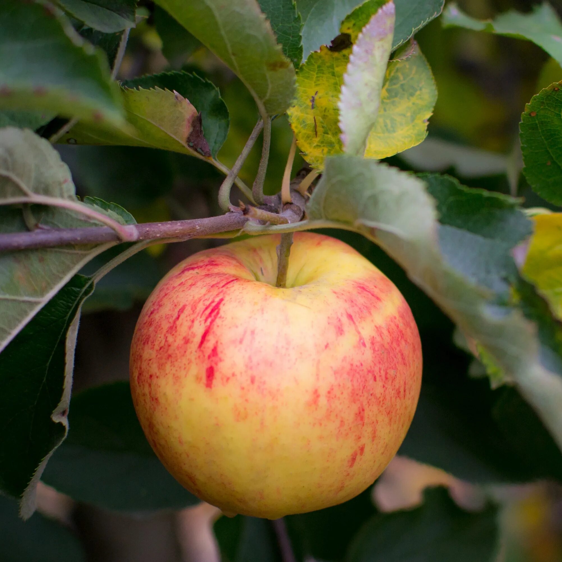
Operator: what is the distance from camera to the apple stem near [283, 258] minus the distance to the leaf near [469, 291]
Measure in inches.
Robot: 2.0 in
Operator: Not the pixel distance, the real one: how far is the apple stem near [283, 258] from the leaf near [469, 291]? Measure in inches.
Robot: 2.8 in
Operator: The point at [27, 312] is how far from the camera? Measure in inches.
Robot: 8.4 in
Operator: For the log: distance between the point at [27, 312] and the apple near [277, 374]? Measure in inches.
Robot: 2.7 in
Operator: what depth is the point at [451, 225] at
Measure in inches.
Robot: 8.0 in
